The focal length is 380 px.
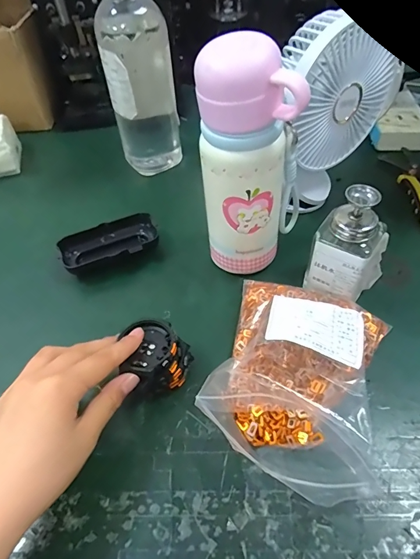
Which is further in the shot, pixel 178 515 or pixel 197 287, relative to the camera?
pixel 197 287

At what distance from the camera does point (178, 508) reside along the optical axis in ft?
0.91

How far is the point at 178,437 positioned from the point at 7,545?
0.13 metres

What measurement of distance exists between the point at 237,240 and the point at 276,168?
3.18 inches

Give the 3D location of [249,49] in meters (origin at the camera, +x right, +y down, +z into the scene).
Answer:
(0.028, -0.161, 0.265)

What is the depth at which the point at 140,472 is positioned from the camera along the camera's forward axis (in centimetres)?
29.3

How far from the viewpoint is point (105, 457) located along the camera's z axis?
30.1cm

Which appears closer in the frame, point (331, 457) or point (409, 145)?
point (331, 457)

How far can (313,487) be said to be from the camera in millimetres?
261

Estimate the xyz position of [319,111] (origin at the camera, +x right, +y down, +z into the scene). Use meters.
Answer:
(0.109, -0.167, 0.376)

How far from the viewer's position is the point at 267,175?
1.041 ft

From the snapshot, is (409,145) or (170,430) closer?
(170,430)

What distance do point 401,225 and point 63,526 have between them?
1.475ft

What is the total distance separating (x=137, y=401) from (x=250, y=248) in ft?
0.59

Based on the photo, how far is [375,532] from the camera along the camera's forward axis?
26.1 cm

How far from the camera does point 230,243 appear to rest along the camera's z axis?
37.6 centimetres

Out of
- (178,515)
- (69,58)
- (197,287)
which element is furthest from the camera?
(69,58)

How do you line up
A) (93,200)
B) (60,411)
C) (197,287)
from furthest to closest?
(93,200) → (197,287) → (60,411)

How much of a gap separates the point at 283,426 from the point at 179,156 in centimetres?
40.1

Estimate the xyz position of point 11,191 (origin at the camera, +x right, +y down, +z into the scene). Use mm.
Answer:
(-282, -125, 537)

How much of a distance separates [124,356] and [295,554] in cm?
18.1

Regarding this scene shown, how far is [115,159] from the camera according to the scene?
1.837 feet

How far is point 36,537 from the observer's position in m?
0.27
